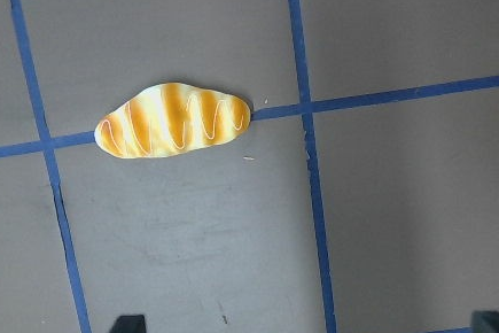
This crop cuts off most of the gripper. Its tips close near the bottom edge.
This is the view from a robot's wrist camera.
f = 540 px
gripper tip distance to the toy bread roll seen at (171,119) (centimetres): 32.5
